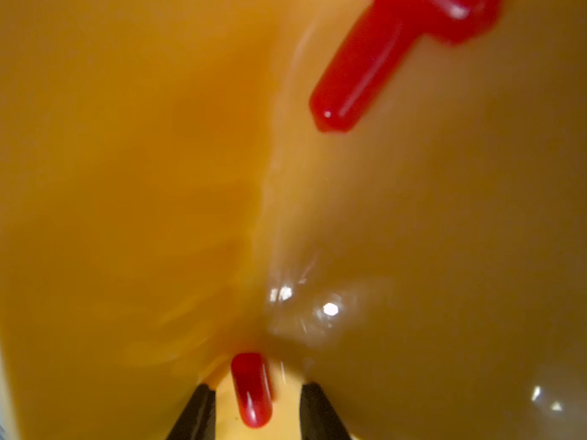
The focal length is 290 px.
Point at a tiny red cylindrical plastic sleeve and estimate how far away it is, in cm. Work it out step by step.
Pixel: (250, 391)
Endpoints: (236, 393), (271, 386)
Apparent span = √((271 − 236)² + (393 − 386)²) = 36 px
Actual span ≈ 1.3 cm
Depth = focal length × actual span ÷ apparent span = 290 × 1.3 ÷ 36 = 10.5 cm
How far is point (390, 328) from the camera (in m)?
0.07
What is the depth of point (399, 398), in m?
0.08
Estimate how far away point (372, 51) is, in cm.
5.8
